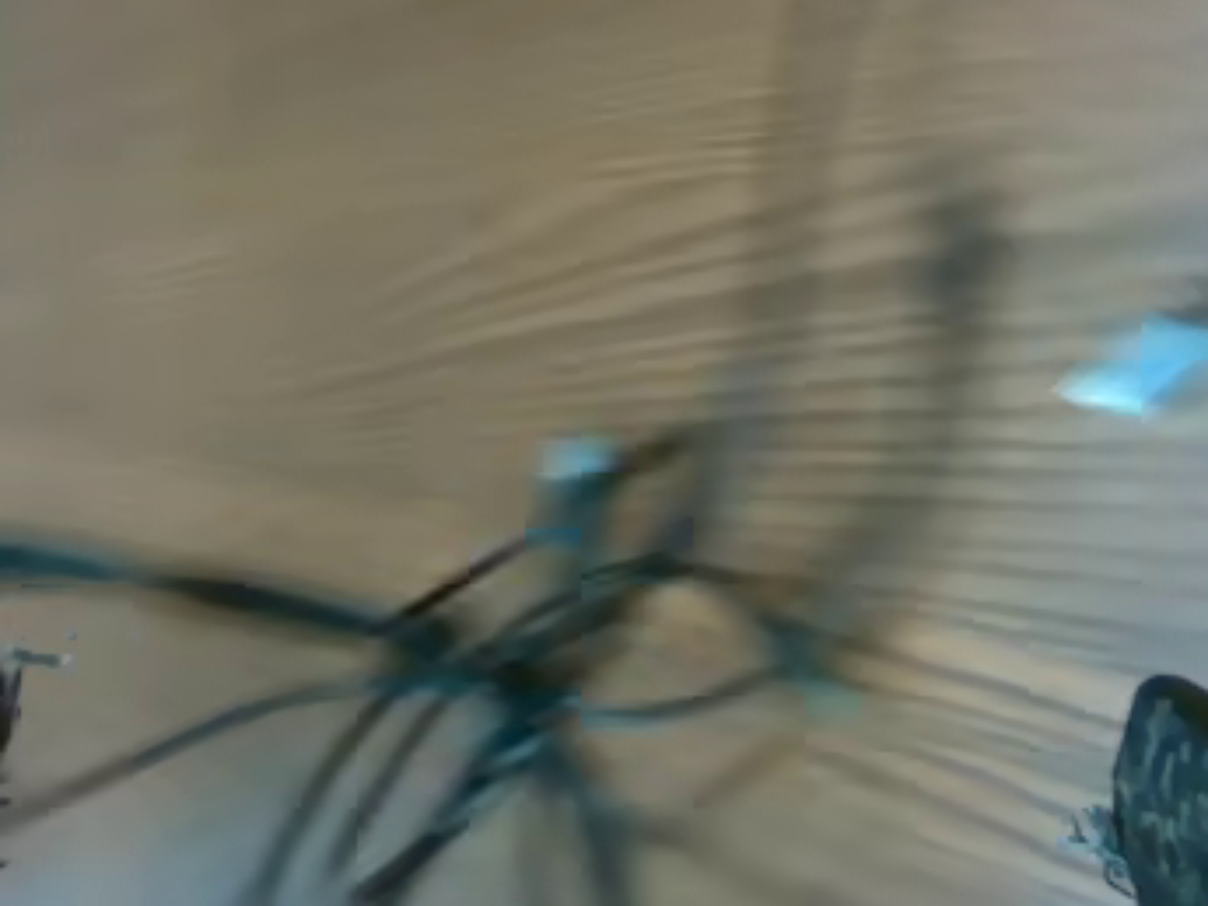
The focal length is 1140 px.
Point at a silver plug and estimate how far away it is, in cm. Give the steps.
Position in the image: (1160, 362)
Edge pixels: (1091, 407), (1200, 325)
Apparent size = sqrt((1200 - 1091)^2 + (407 - 325)^2) = 136 px
Physical size ≈ 2.9 cm
Depth = focal length * physical size / apparent size = 1140 * 2.9 / 136 = 24.3 cm
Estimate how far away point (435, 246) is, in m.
0.450
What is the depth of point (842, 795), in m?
0.292
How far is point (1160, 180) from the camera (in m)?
0.253
